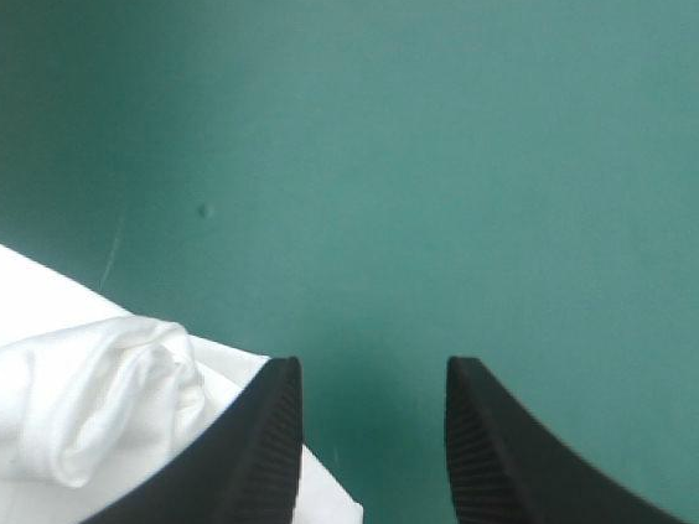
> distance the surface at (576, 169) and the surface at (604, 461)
I get 114 millimeters.
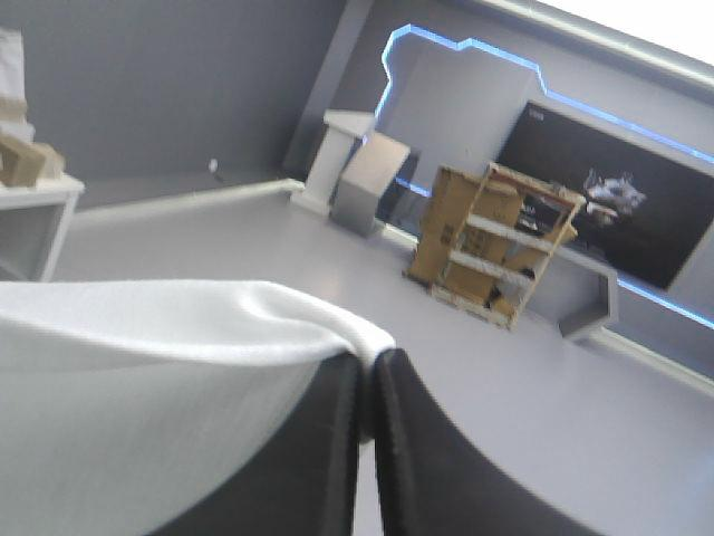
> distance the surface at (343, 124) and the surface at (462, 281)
I get 2180 millimeters.
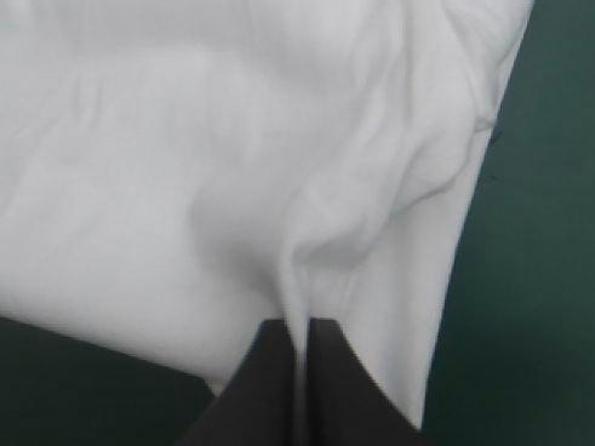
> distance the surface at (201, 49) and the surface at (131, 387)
I get 104 millimeters.
